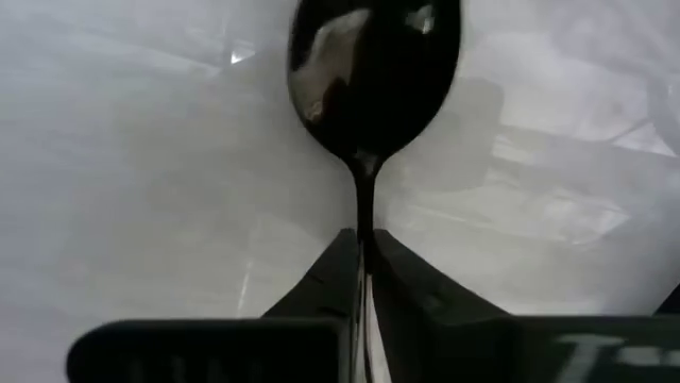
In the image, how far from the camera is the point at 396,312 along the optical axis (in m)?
0.076

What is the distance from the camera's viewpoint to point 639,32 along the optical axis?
0.103 meters

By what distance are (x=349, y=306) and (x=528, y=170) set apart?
0.091 meters

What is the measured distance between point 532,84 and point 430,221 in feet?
0.180

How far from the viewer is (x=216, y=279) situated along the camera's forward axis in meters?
0.130

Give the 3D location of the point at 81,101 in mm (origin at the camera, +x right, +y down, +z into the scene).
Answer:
(-77, -27, 102)

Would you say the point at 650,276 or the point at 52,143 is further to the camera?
the point at 650,276

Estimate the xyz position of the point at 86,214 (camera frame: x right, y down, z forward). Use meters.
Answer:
(-0.085, 0.008, 0.116)

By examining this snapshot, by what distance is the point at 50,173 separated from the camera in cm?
11.0

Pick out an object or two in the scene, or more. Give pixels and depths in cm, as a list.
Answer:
- dark spoon (371, 73): 9.7 cm

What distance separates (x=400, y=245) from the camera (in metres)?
0.092

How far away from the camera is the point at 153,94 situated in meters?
0.103

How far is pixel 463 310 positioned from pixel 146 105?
10.3 centimetres

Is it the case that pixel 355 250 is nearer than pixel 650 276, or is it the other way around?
pixel 355 250

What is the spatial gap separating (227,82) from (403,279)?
2.94 inches

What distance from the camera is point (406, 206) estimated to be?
0.398 feet

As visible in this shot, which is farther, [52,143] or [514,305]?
[514,305]

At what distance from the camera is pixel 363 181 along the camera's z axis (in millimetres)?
106
